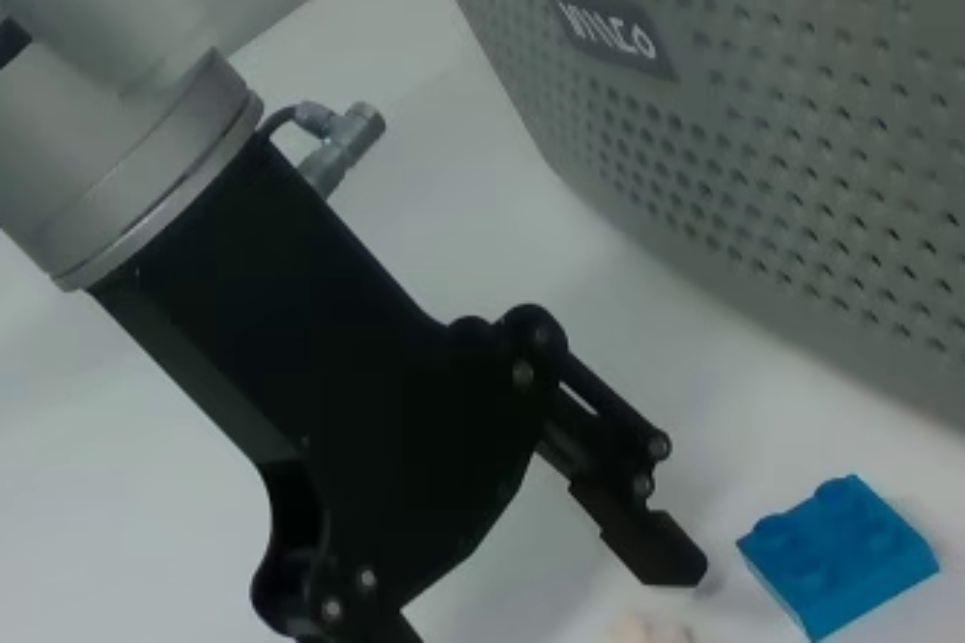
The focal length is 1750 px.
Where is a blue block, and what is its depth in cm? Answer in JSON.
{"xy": [833, 557], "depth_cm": 38.3}
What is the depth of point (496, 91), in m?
0.654
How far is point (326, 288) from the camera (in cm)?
32.6
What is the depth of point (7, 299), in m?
0.743
